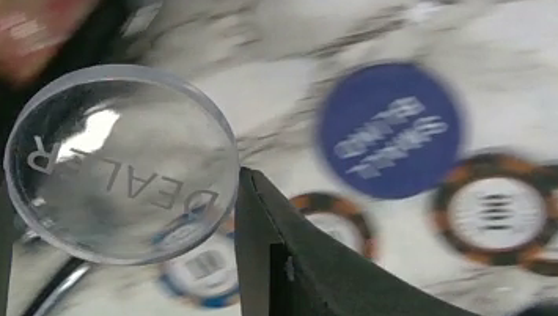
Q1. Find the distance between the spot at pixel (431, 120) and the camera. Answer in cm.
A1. about 23.5 cm

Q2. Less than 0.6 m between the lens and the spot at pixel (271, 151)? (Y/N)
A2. Y

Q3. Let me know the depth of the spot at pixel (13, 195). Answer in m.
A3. about 0.134 m

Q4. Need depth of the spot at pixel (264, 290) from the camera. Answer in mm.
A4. about 102 mm

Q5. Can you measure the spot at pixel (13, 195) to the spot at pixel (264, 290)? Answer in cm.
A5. about 6.2 cm

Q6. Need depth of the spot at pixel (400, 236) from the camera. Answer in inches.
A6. about 10.1 in

